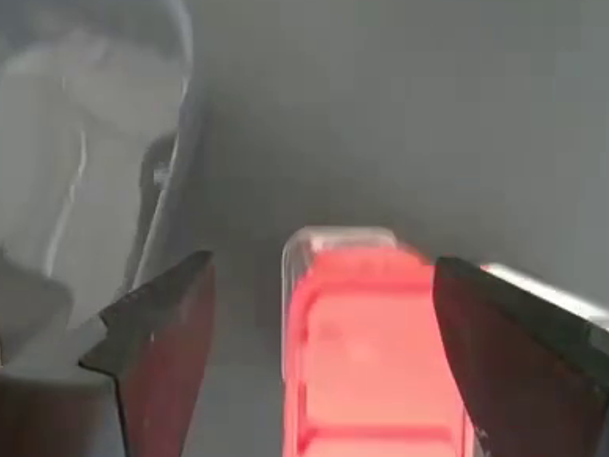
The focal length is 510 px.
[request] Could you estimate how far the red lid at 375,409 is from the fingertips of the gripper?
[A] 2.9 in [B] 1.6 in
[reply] B
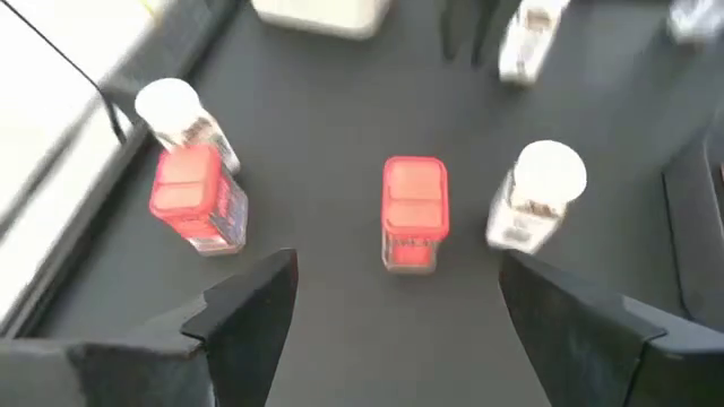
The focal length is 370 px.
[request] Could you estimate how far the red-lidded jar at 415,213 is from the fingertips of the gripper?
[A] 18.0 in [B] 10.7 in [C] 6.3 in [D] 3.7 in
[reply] C
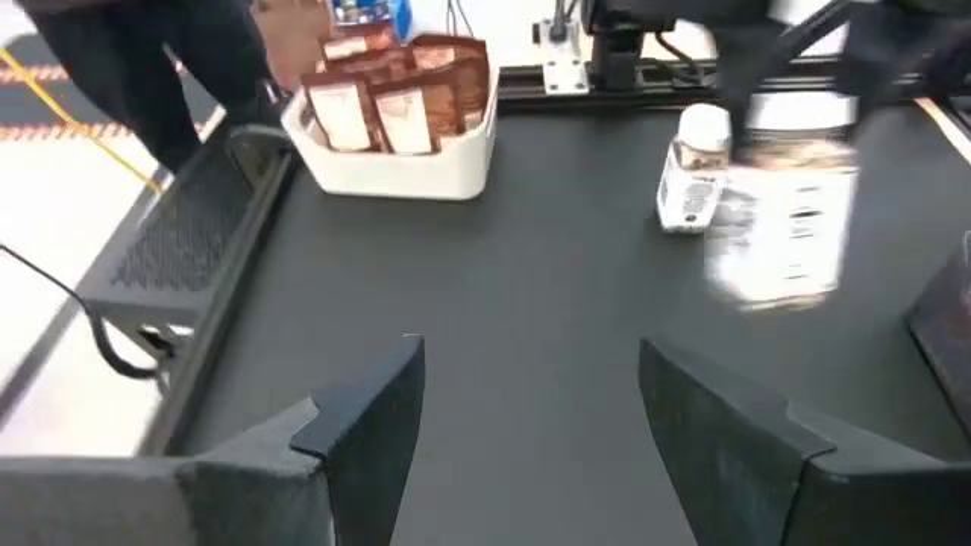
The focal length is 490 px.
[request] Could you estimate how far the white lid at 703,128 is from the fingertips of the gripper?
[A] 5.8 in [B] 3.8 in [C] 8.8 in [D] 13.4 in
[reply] D
